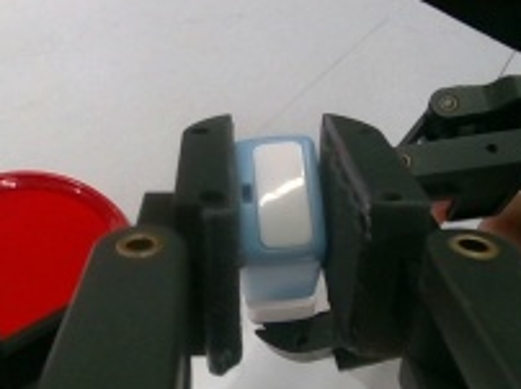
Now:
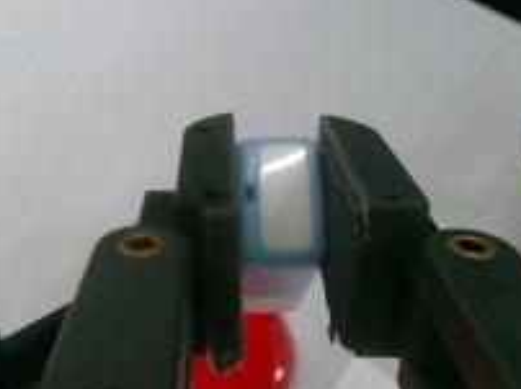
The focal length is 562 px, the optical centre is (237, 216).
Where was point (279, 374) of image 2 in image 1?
hidden
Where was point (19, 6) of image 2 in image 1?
out of view
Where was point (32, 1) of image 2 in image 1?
out of view
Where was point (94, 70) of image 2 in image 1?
out of view
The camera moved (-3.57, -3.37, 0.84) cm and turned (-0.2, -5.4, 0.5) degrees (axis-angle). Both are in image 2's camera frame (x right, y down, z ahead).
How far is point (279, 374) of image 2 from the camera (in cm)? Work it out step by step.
Same point in image 1: hidden, so can't triangulate
Depth ~ 19.7 cm
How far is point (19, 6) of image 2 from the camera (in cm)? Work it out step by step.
Same point in image 1: out of view, so can't triangulate
Depth ~ 32.5 cm
